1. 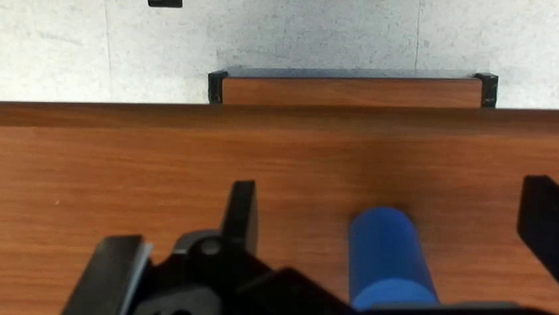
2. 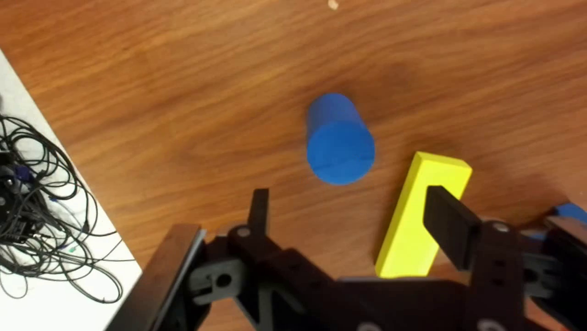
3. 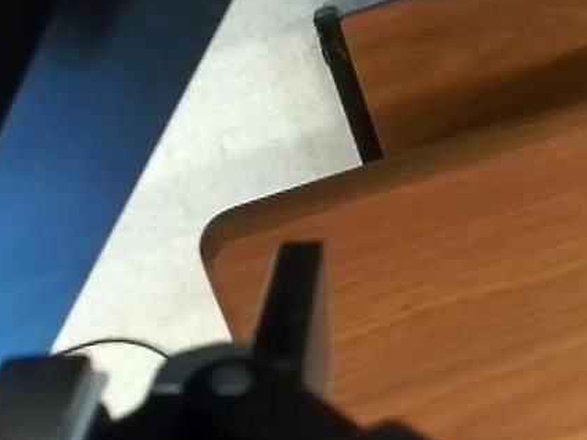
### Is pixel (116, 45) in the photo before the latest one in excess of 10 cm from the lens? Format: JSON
{"result": true}

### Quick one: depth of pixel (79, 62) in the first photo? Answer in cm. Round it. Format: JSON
{"result_cm": 105}

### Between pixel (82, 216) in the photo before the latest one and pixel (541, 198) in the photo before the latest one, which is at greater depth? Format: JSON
{"result": "pixel (82, 216) in the photo before the latest one"}

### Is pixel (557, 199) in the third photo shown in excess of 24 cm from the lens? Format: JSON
{"result": true}

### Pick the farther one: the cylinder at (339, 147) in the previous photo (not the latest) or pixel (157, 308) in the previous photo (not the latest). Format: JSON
{"result": "cylinder at (339, 147) in the previous photo (not the latest)"}

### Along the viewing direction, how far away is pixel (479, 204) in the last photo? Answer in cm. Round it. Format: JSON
{"result_cm": 43}

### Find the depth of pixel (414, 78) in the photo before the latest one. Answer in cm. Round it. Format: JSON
{"result_cm": 21}

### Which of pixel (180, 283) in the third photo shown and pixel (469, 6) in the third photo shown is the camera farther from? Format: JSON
{"result": "pixel (180, 283) in the third photo shown"}

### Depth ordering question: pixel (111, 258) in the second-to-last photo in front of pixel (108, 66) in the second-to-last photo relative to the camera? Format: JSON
{"result": false}

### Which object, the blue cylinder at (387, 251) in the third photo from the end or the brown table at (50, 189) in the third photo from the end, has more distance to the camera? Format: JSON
{"result": "brown table"}

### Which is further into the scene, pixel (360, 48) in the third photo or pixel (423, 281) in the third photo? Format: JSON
{"result": "pixel (360, 48) in the third photo"}

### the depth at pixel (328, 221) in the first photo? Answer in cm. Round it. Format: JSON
{"result_cm": 23}

